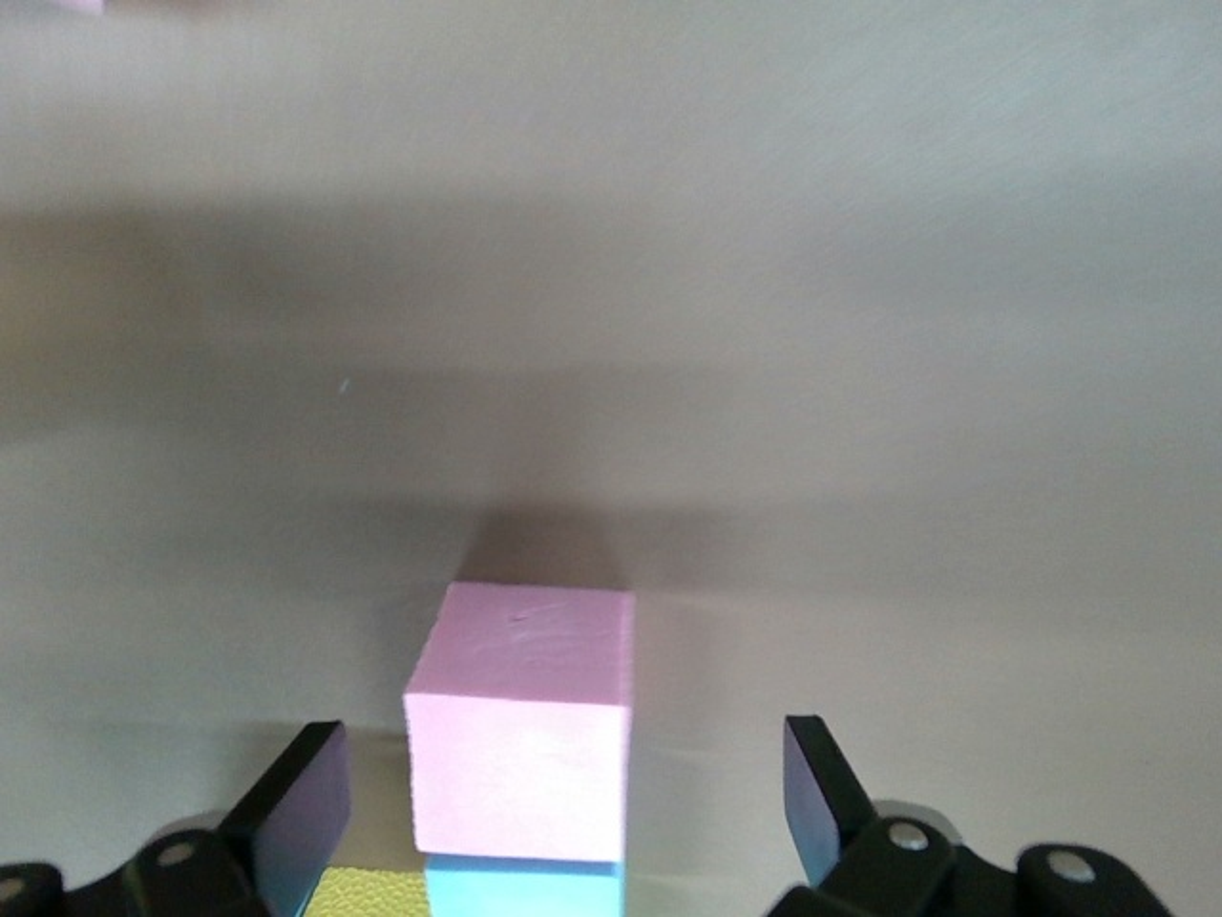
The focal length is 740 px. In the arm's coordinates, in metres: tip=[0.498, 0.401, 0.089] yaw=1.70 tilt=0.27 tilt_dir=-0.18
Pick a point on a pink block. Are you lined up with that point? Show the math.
Pink block: pixel (520, 688)
Going straight down, the gripper lands at: (601, 546)
Offset right in the image ~ -0.017 m
Offset up in the image ~ -0.016 m
Image right, in the arm's axes = (cos(yaw), sin(yaw)) = (cos(1.70), sin(1.70)) = (-0.129, 0.992)
Image up, in the arm's axes = (-sin(yaw), cos(yaw)) = (-0.992, -0.129)
Move = offset right * image right + offset up * image up = -0.017 * (-0.129, 0.992) + (-0.016) * (-0.992, -0.129) = (0.018, -0.015) m
Target = tip + move = (0.498, 0.401) + (0.018, -0.015) = (0.516, 0.386) m
Distance to move = sqrt(0.018**2 + (-0.015)**2) = 0.023 m
Lined up (within 0.02 m)? 0.023 >= 0.02, so no
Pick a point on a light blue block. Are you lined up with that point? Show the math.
Light blue block: pixel (468, 887)
Going straight down, the gripper lands at: (601, 546)
Offset right in the image ~ -0.036 m
Offset up in the image ~ -0.086 m
Image right, in the arm's axes = (cos(yaw), sin(yaw)) = (cos(1.70), sin(1.70)) = (-0.129, 0.992)
Image up, in the arm's axes = (-sin(yaw), cos(yaw)) = (-0.992, -0.129)
Move = offset right * image right + offset up * image up = -0.036 * (-0.129, 0.992) + (-0.086) * (-0.992, -0.129) = (0.090, -0.025) m
Target = tip + move = (0.498, 0.401) + (0.090, -0.025) = (0.588, 0.376) m
Distance to move = sqrt(0.090**2 + (-0.025)**2) = 0.093 m
Lined up (within 0.02 m)? 0.093 >= 0.02, so no
